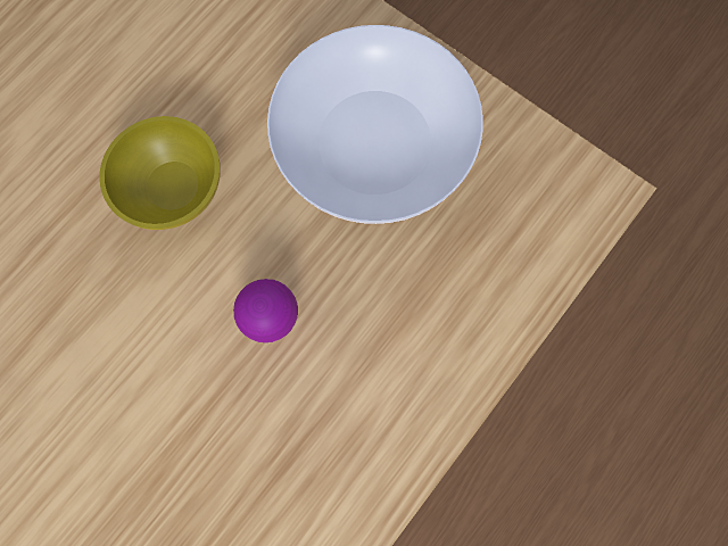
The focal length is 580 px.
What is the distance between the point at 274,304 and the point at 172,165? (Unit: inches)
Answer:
7.7
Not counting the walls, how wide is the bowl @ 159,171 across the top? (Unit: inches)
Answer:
4.0
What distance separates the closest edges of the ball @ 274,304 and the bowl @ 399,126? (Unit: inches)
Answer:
2.9
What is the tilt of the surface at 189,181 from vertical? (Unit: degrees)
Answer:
90
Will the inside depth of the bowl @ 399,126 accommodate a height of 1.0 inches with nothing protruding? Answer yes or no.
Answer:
yes
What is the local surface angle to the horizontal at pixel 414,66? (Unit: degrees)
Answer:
43
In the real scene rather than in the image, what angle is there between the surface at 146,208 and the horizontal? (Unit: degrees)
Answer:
41
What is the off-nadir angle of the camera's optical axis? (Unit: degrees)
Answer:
13
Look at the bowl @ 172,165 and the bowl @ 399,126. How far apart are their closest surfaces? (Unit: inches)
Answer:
2.0
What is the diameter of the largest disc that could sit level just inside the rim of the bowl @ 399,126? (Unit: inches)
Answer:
7.6
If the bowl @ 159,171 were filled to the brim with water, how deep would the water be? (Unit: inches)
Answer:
1.4
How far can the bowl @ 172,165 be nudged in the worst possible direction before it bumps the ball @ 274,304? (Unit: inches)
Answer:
3.2
